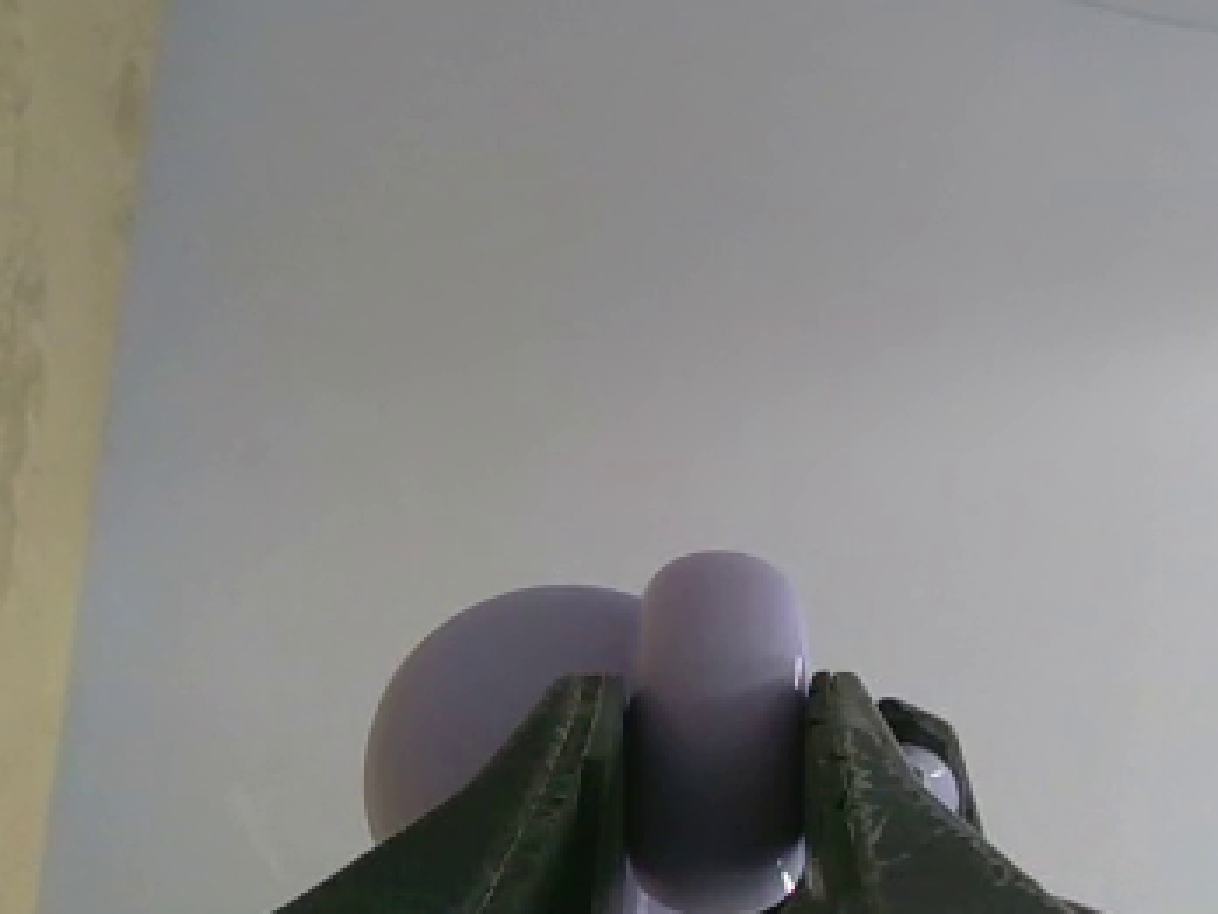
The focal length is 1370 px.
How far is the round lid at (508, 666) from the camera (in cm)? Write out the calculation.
True size ≈ 3.6 cm
Edge pixels: (365, 768), (614, 592)
Apparent size = √((614 - 365)² + (768 - 592)²) = 305 px
Depth = focal length × true size / apparent size = 1370 × 3.6 / 305 = 16.2 cm
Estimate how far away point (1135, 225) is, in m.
0.852
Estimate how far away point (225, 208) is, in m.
0.718
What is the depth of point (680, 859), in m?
0.139
